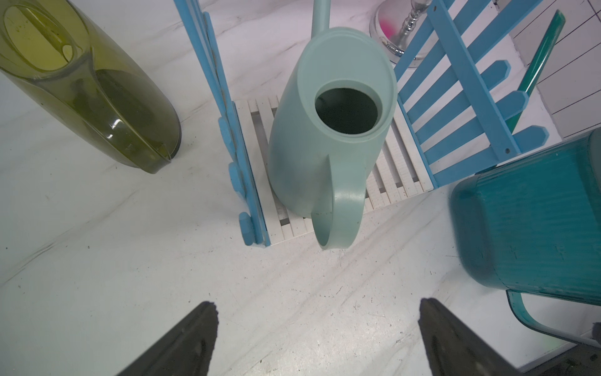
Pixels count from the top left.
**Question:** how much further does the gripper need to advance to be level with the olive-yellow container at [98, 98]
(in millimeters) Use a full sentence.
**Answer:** The approach depth from the fingertips to the olive-yellow container at [98, 98] is about 127 mm.

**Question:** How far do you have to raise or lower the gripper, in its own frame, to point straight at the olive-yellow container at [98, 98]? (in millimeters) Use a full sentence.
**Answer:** The up/down move of the end effector in its own frame that lines it up with the olive-yellow container at [98, 98] is 71 mm up.

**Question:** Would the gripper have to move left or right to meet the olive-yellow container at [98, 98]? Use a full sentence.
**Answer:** Measured against the claw, the olive-yellow container at [98, 98] lies left.

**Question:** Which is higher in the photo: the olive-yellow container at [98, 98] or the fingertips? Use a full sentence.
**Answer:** The olive-yellow container at [98, 98] is higher in the photo.

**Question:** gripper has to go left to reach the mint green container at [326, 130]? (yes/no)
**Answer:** No

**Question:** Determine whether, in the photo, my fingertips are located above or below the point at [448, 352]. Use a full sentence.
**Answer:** The fingertips appear above the point at [448, 352] in the photo.

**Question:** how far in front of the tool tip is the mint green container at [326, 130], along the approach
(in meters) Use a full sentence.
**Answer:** Looking down the gripper's axis, the fingertips are behind the mint green container at [326, 130] by 0.084 m.

